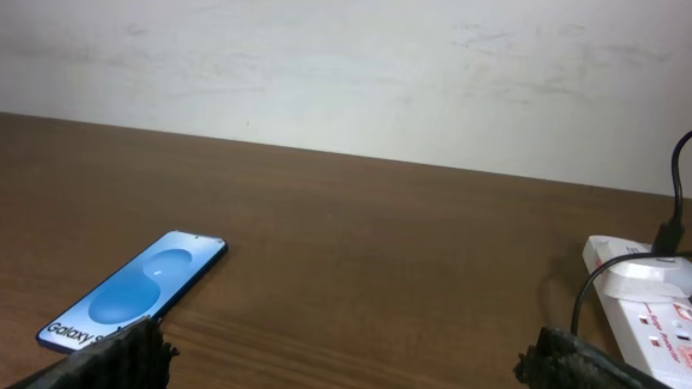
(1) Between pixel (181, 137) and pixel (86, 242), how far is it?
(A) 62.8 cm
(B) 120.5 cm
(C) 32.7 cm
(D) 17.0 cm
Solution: C
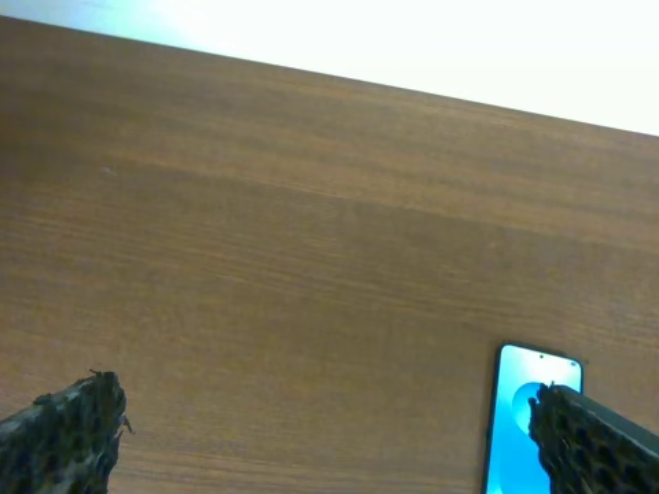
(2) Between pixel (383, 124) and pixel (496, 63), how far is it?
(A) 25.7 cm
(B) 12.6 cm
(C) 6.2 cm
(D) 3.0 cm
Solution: B
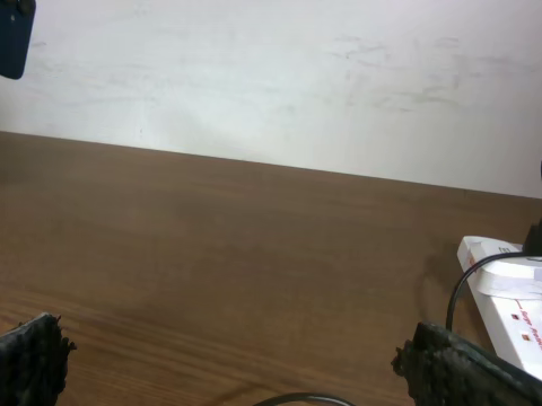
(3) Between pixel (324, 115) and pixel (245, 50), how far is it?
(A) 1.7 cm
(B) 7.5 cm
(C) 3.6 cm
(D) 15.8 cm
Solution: D
